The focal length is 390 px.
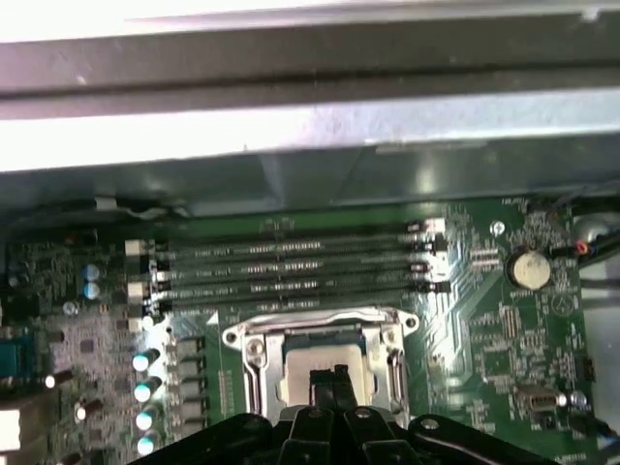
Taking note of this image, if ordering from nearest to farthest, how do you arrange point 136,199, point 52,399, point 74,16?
point 74,16
point 136,199
point 52,399

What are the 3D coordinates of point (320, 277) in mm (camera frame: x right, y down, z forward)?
(6, 21, 201)

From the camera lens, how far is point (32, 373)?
0.637 feet

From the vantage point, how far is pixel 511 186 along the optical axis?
180mm

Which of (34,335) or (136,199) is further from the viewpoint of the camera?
(34,335)

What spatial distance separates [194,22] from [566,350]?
0.774 feet

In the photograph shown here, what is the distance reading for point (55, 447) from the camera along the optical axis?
193 millimetres

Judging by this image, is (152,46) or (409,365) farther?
(409,365)

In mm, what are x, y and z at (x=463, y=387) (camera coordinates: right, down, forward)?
(82, 80, 202)

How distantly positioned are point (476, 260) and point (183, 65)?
0.19 meters

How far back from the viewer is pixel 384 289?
20.2cm

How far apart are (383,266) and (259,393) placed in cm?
9.1

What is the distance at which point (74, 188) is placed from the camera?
0.422ft

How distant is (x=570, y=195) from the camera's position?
196 millimetres

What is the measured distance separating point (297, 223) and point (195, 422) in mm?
113

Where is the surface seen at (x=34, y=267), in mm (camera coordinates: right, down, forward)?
(-143, 16, 198)

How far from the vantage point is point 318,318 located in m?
0.20

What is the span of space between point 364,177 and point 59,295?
0.17 m

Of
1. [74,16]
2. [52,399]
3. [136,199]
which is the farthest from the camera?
[52,399]

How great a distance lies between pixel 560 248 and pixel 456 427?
0.14 meters

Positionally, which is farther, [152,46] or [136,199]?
[136,199]

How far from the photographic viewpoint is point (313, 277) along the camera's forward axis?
0.20 m

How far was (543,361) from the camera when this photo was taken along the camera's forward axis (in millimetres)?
205
